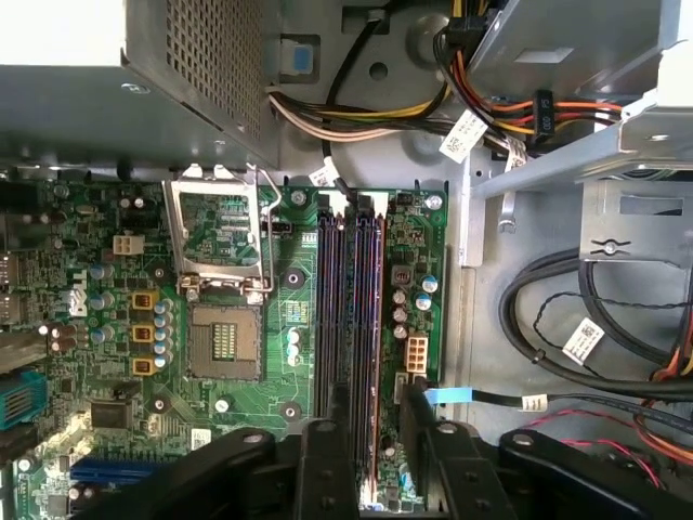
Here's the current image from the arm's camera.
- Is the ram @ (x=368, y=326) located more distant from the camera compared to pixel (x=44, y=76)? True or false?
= true
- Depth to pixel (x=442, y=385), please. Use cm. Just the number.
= 24
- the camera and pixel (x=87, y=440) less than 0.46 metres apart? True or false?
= true
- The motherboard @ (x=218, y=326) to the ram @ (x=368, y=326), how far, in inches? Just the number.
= 3
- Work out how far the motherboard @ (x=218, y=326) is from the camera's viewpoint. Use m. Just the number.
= 0.24
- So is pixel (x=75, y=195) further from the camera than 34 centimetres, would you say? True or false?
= false
